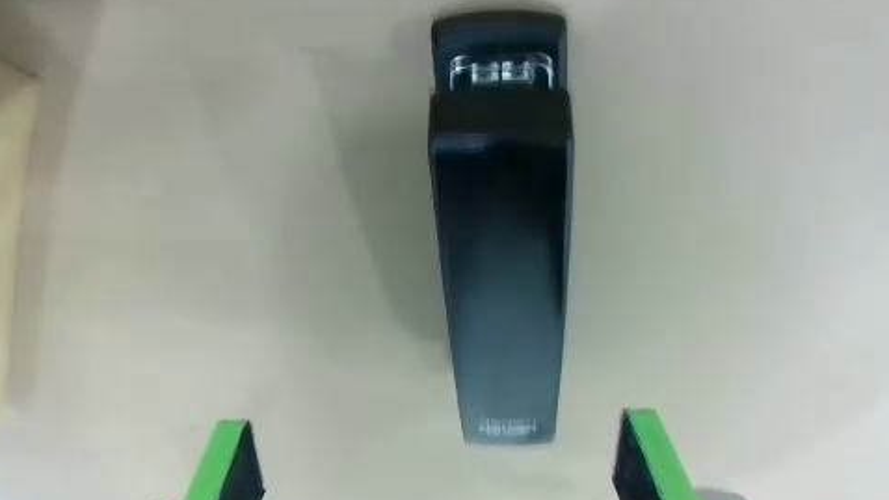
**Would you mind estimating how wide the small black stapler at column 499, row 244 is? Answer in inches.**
1.1

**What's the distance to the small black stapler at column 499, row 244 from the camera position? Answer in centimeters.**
13.5

